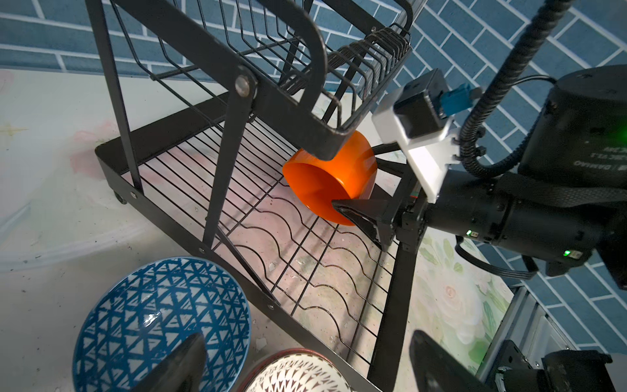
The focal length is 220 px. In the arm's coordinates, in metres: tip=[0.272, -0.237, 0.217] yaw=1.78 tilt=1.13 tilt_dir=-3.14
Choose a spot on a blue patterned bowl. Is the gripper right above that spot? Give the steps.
Blue patterned bowl: pixel (179, 297)
Spot straight below the gripper: (244, 362)
Gap right in the picture ≈ -0.064 m
Gap up in the picture ≈ 0.051 m
Picture right, in the arm's axes = (cos(yaw), sin(yaw)) = (cos(1.78), sin(1.78)) = (-0.208, 0.978)
Picture up, in the arm's axes = (-sin(yaw), cos(yaw)) = (-0.978, -0.208)
Move = gap right × picture right + gap up × picture up = -0.064 × (-0.208, 0.978) + 0.051 × (-0.978, -0.208) = (-0.037, -0.073) m
Goal = tip + move = (0.272, -0.237) + (-0.037, -0.073) = (0.235, -0.310) m
Length of the move = √((-0.037)² + (-0.073)²) = 0.082 m
Lined up (within 0.02 m)? 0.082 ≥ 0.02, so no
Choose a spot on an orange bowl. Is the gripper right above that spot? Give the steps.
Orange bowl: pixel (340, 178)
Spot straight below the gripper: (244, 362)
Gap right in the picture ≈ 0.053 m
Gap up in the picture ≈ 0.136 m
Picture right, in the arm's axes = (cos(yaw), sin(yaw)) = (cos(1.78), sin(1.78)) = (-0.208, 0.978)
Picture up, in the arm's axes = (-sin(yaw), cos(yaw)) = (-0.978, -0.208)
Move = gap right × picture right + gap up × picture up = 0.053 × (-0.208, 0.978) + 0.136 × (-0.978, -0.208) = (-0.144, 0.024) m
Goal = tip + move = (0.272, -0.237) + (-0.144, 0.024) = (0.128, -0.213) m
Length of the move = √((-0.144)² + 0.024²) = 0.146 m
Lined up (within 0.02 m)? 0.146 ≥ 0.02, so no
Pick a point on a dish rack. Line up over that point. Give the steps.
Dish rack: pixel (232, 132)
Spot straight below the gripper: (244, 362)
Gap right in the picture ≈ -0.048 m
Gap up in the picture ≈ 0.096 m
Picture right, in the arm's axes = (cos(yaw), sin(yaw)) = (cos(1.78), sin(1.78)) = (-0.208, 0.978)
Picture up, in the arm's axes = (-sin(yaw), cos(yaw)) = (-0.978, -0.208)
Move = gap right × picture right + gap up × picture up = -0.048 × (-0.208, 0.978) + 0.096 × (-0.978, -0.208) = (-0.084, -0.067) m
Goal = tip + move = (0.272, -0.237) + (-0.084, -0.067) = (0.188, -0.304) m
Length of the move = √((-0.084)² + (-0.067)²) = 0.107 m
Lined up already (within 0.02 m)? 0.107 ≥ 0.02, so no
